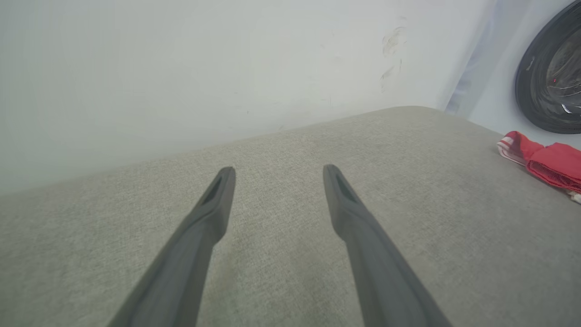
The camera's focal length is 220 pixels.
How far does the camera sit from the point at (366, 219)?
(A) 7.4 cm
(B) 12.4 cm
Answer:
(A)
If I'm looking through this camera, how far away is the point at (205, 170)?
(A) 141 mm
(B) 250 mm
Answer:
(B)
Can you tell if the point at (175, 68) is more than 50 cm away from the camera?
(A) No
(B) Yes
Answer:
(A)
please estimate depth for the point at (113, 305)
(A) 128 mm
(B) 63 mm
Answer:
(A)
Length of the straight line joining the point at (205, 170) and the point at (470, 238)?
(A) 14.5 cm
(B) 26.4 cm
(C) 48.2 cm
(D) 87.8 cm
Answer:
(B)
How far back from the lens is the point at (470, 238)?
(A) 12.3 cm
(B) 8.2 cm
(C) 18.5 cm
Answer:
(C)
